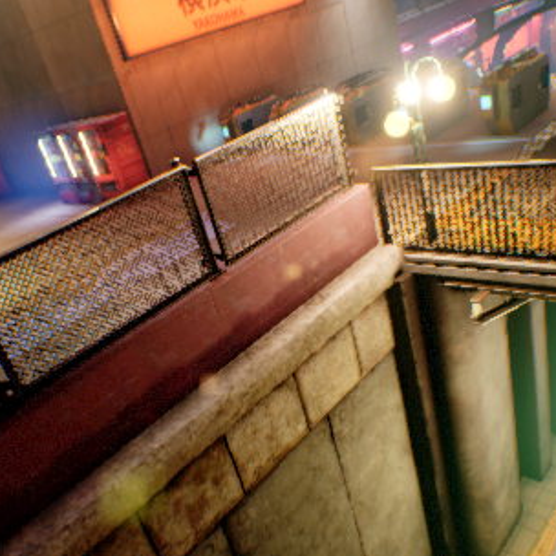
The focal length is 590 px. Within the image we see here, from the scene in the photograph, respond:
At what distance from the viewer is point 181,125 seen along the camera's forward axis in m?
15.4

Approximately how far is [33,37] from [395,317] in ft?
41.6

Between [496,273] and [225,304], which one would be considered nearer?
[225,304]

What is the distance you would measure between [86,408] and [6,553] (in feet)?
4.31

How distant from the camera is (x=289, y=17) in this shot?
17979 millimetres

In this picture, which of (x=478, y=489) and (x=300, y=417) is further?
(x=478, y=489)

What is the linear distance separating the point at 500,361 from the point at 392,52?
1577 centimetres

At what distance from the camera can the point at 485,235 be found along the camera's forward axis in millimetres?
7167

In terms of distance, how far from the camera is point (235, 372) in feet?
20.3

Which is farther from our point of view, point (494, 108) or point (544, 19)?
point (544, 19)

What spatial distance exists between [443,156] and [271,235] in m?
5.96

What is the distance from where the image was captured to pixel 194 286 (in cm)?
604

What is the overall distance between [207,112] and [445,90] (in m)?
9.79

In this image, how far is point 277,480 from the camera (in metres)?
6.91

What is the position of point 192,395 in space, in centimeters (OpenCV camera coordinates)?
(-89, 124, 596)

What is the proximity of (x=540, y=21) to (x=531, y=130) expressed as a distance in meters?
35.7

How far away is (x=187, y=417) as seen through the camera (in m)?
5.63

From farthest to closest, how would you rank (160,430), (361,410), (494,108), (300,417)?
1. (494,108)
2. (361,410)
3. (300,417)
4. (160,430)

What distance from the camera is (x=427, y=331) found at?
27.8 ft

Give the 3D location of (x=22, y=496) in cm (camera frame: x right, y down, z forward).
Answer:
(-217, 186, 475)

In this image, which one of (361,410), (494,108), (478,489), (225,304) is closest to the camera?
(225,304)

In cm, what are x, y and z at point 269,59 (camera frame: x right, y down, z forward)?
(-28, -626, 1753)

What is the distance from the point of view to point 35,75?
1626 centimetres
